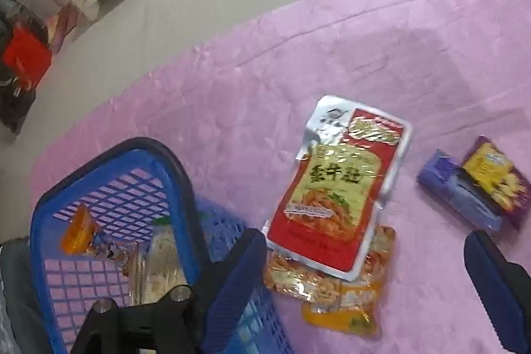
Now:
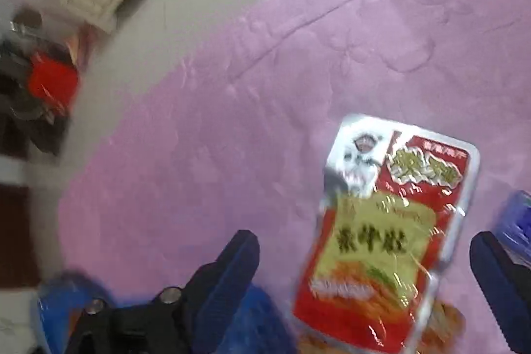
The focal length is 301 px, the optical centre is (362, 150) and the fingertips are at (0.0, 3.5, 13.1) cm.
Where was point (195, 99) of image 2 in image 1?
[205, 75]
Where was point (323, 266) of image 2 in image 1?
[297, 193]
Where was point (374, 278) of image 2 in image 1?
[334, 201]
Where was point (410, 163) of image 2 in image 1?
[364, 128]
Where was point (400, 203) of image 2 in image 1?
[357, 152]
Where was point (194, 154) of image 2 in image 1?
[200, 115]
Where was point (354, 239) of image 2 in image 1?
[323, 172]
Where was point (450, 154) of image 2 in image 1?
[393, 125]
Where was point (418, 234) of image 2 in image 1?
[368, 172]
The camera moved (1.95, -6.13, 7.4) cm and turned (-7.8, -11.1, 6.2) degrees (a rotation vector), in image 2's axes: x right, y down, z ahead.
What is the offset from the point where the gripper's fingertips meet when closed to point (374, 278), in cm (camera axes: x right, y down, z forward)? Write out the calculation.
Match in image 1: (334, 201)
Lens distortion: small
Without the rotation = (334, 201) rotated by (7.8, 11.1, -6.2) degrees = (396, 159)
Shift in y = 159 - 278 = -119 px
Pixels from centre = 159 - 150 = 9 px
Depth = (focal length * move down - pixels from centre * move ahead) / shift = (301 * (-6.13) - 9 * 7.4) / (-119) = (-1845.13 - 66.6) / (-119) = -1911.73 / (-119) = 16.1 cm
Right of the camera ~ 0.7 cm
Down from the camera ~ 7.3 cm
From the fingertips = (right, down, depth) - fingertips = (0.7, 7.3, 16.1) - (0.0, 3.5, 13.1) = (0.7, 3.8, 3.0) cm
Between the fingers? no
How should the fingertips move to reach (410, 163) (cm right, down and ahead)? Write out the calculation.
Match in image 1: (364, 128)
Lens distortion: small
Without the rotation = (364, 128) rotated by (7.8, 11.1, -6.2) degrees = (419, 82)
Shift in y = 82 - 163 = -81 px
Pixels from centre = 82 - 150 = -68 px
Depth = (focal length * move down - pixels from centre * move ahead) / shift = (301 * (-6.13) - (-68) * 7.4) / (-81) = (-1845.13 - (-503.2)) / (-81) = -1341.93 / (-81) = 16.6 cm
Right of the camera = (x - centre x) * depth / focal length = (410 - 362) * 16.6 / 301 = 2.6 cm
Down from the camera = (y - centre y) * depth / focal length = (163 - 150) * 16.6 / 301 = 0.7 cm
From the fingertips = (right, down, depth) - fingertips = (2.6, 0.7, 16.6) - (0.0, 3.5, 13.1) = (2.6, -2.8, 3.5) cm
Between the fingers? no
